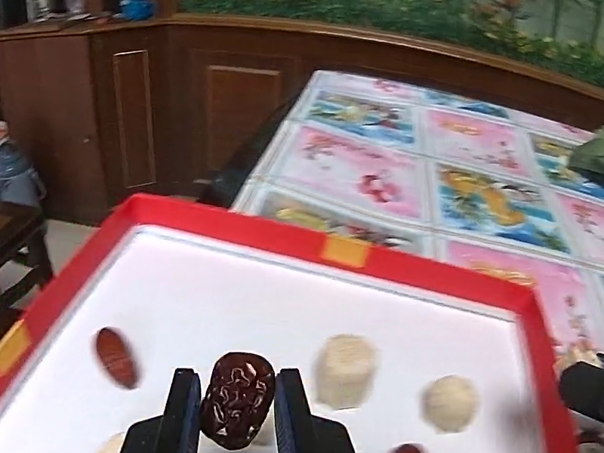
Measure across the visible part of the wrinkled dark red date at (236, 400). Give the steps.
Physical size ≈ 2.5 cm
Opposite edges: (222, 446), (252, 354)
Apparent size = √((252 − 222)² + (446 − 354)²) = 97 px
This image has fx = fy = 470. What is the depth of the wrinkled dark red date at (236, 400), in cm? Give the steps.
Distance from the camera = focal length × physical size ÷ apparent size = 470 × 2.5 ÷ 97 = 12.1 cm
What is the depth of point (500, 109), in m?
0.558
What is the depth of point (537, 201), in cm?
39.5
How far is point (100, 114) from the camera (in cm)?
138.5
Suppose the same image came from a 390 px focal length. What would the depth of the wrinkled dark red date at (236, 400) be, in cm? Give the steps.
Distance from the camera = focal length × physical size ÷ apparent size = 390 × 2.5 ÷ 97 = 10.1 cm
